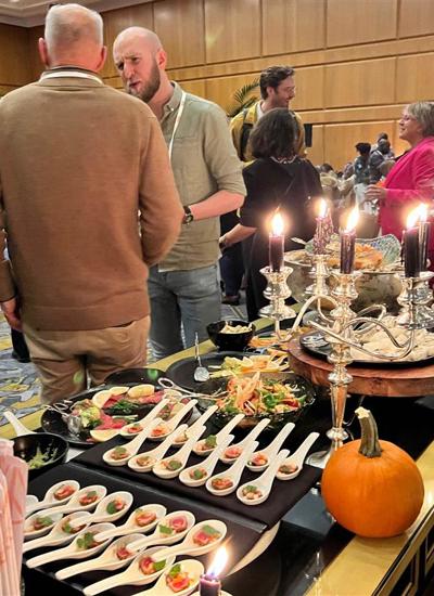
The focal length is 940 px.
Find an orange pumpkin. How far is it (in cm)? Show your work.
Pixel: (372, 484)
Opposite edges: (356, 411), (388, 535)
Span in pixels = sqrt((388 - 356)**2 + (535 - 411)**2) = 128 px
Actual span ~ 21.0 cm
Distance from the camera = focal length * actual span / span in pixels = 940 * 21.0 / 128 = 154.2 cm
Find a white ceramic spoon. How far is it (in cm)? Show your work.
Pixel: (73, 547)
Opposite edges: (28, 567), (112, 527)
Span in pixels = sqrt((112 - 28)**2 + (567 - 527)**2) = 93 px
Actual span ~ 13.8 cm
Distance from the camera = focal length * actual span / span in pixels = 940 * 13.8 / 93 = 139.5 cm
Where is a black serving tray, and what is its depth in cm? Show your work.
Pixel: (201, 494)
Opposite edges: (75, 460), (296, 501)
Span in pixels = sqrt((296 - 75)**2 + (501 - 460)**2) = 225 px
Actual span ~ 37.1 cm
Distance from the camera = focal length * actual span / span in pixels = 940 * 37.1 / 225 = 155.0 cm
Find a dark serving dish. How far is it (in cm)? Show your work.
Pixel: (83, 438)
Opposite edges: (43, 430), (157, 389)
Span in pixels = sqrt((157 - 43)**2 + (430 - 389)**2) = 121 px
Actual span ~ 24.6 cm
Distance from the camera = focal length * actual span / span in pixels = 940 * 24.6 / 121 = 191.1 cm
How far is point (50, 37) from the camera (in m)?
2.242
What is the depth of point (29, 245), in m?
2.242
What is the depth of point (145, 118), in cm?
224.9
